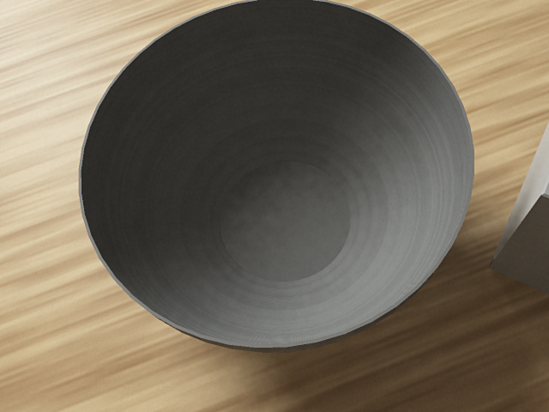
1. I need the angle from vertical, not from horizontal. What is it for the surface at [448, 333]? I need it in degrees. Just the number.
90
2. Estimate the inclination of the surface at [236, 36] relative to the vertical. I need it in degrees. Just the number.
11
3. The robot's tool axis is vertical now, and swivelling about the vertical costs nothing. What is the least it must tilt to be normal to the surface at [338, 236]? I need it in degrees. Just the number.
0
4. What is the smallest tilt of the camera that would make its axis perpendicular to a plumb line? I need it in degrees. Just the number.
65
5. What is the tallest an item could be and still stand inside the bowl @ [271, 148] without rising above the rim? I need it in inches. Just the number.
3
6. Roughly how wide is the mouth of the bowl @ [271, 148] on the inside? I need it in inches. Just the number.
6
